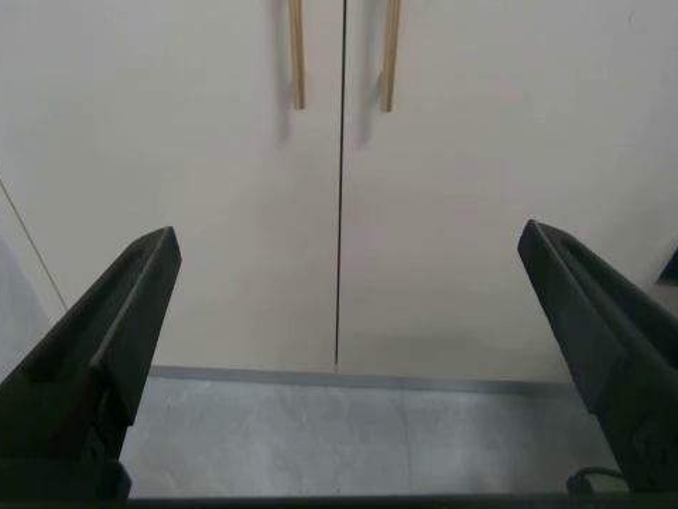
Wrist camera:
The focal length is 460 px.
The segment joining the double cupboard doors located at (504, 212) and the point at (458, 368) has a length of 29.8 cm.
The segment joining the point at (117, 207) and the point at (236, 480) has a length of 46.2 cm.
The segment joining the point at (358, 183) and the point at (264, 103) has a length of 13.1 cm.
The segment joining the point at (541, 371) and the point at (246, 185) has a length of 54.3 cm.
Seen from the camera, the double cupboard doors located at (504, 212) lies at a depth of 53.5 cm.
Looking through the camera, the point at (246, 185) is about 51.2 cm away.
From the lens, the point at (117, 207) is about 53.0 cm away.
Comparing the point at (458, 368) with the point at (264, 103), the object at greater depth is the point at (458, 368).
